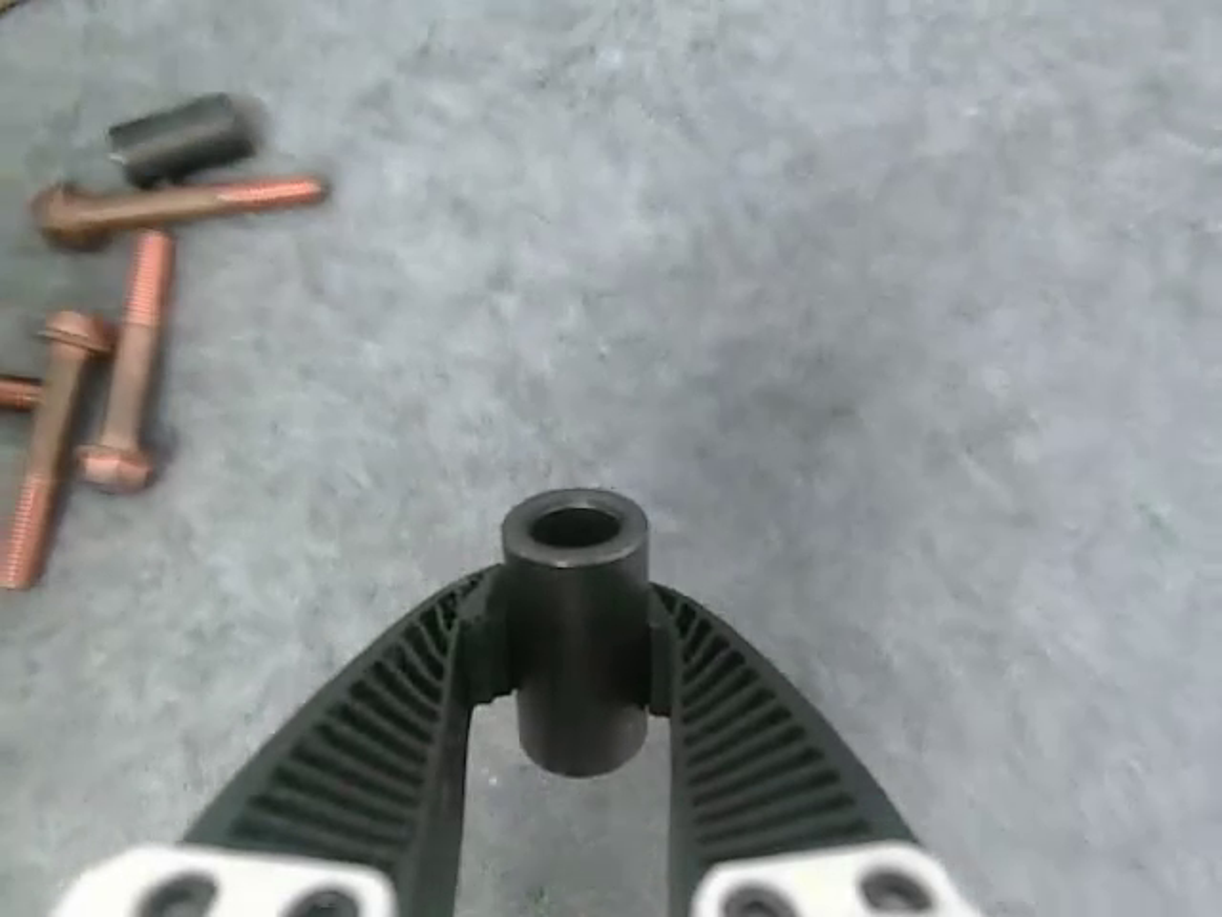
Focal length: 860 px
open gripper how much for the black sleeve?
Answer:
0.020 m
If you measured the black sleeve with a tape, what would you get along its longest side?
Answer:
0.043 m
